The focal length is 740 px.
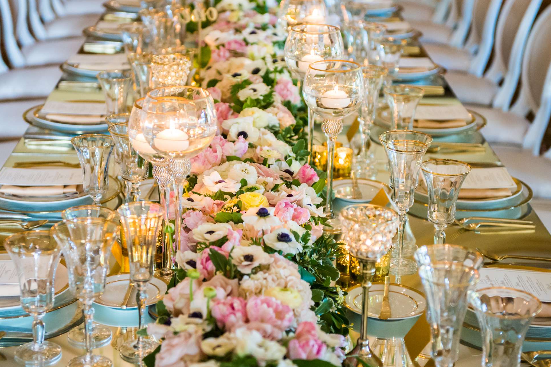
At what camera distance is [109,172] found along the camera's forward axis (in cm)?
200

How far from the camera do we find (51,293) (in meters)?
1.19

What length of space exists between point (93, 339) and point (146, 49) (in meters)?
1.56

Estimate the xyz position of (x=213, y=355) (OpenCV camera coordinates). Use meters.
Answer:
(-0.08, 0.22, 0.95)

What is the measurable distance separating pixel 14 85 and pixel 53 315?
8.28 feet

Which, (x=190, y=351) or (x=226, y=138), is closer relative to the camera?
(x=190, y=351)

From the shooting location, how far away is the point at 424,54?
335cm

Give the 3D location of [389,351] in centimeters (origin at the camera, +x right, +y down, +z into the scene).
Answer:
(20, 30, 131)

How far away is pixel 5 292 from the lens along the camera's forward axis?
1.45m

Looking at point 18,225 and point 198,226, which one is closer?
point 198,226

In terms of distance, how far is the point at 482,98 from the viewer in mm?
3690

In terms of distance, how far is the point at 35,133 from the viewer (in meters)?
2.29

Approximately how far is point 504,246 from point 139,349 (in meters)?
0.91

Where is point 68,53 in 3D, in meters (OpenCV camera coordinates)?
(-1.17, -0.74, 4.12)

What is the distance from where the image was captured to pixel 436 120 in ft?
8.27

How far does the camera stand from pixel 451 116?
8.40ft

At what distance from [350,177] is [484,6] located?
2617 millimetres

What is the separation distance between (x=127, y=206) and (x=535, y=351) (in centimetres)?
76

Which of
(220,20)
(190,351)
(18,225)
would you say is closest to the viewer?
(190,351)

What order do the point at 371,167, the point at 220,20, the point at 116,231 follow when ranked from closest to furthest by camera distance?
the point at 116,231
the point at 371,167
the point at 220,20

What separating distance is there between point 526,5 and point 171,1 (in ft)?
5.77

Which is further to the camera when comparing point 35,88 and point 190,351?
point 35,88

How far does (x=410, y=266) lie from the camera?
1.61 m
